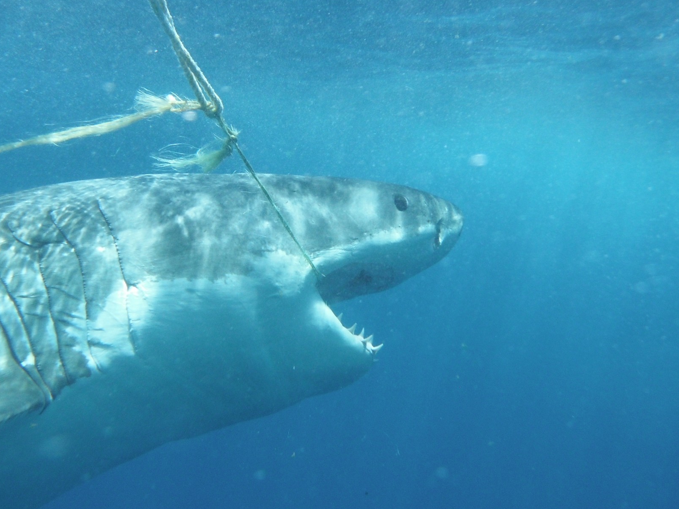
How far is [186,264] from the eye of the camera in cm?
271

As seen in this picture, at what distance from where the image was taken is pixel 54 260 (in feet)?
8.87

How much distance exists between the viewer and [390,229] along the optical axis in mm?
3153

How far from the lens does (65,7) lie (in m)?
16.3

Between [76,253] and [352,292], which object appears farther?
[352,292]

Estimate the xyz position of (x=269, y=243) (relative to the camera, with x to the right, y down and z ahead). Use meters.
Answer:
(-0.37, -0.06, 2.84)

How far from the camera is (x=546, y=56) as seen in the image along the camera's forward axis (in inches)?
765

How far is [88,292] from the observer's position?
2623mm

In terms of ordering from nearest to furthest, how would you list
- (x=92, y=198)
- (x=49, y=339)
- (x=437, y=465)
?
(x=49, y=339), (x=92, y=198), (x=437, y=465)

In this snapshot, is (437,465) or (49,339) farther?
(437,465)

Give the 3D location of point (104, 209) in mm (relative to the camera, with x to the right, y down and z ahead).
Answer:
(-1281, -245, 2921)

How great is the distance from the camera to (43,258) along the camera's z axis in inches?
107

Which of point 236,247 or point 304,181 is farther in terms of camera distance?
point 304,181

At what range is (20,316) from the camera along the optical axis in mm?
2561

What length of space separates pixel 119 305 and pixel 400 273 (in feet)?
5.52

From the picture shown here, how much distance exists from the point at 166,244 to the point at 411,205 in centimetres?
148

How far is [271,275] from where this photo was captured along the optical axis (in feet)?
9.13

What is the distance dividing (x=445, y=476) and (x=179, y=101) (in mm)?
21599

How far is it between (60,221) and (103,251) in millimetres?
354

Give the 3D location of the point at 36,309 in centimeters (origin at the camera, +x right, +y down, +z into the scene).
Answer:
(-145, 27, 258)

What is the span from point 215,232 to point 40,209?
3.31ft

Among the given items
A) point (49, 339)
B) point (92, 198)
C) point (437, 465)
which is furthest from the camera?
point (437, 465)

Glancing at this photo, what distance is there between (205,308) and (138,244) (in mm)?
478
